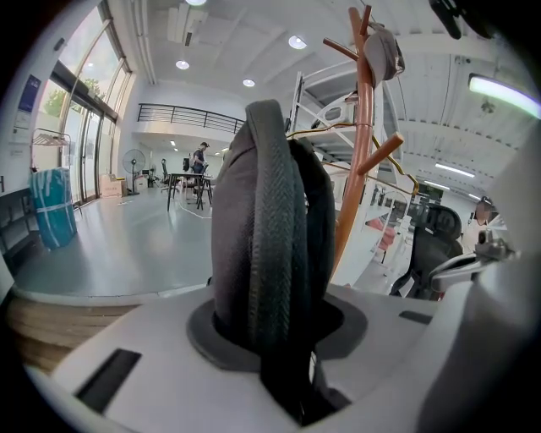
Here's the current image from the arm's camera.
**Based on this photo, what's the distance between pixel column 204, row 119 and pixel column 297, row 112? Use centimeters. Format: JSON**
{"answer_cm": 525.4}

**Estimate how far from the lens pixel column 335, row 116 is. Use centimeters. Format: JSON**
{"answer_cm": 55.5}

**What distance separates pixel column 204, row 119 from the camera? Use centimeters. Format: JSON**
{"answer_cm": 396.3}

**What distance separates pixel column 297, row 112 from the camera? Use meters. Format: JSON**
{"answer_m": 0.759}

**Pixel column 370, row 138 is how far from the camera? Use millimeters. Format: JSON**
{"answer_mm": 175}

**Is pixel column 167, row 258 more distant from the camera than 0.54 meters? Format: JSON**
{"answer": true}

